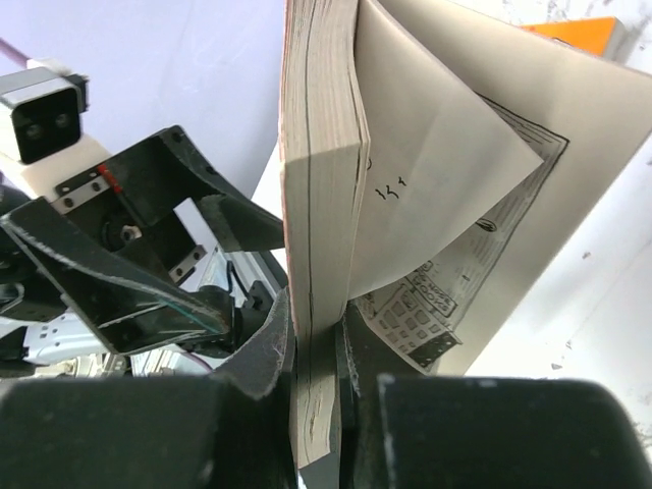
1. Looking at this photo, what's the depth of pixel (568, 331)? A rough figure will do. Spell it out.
Twelve inches.
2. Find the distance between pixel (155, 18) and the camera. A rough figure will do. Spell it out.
Twenty-four inches.
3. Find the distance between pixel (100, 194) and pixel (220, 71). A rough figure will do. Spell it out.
Twenty inches.
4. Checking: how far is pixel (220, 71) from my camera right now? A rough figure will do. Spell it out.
Twenty-seven inches.
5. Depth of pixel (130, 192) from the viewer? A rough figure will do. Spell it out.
Ten inches.
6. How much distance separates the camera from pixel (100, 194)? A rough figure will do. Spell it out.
Ten inches.
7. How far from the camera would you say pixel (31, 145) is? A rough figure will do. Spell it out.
Nine inches.
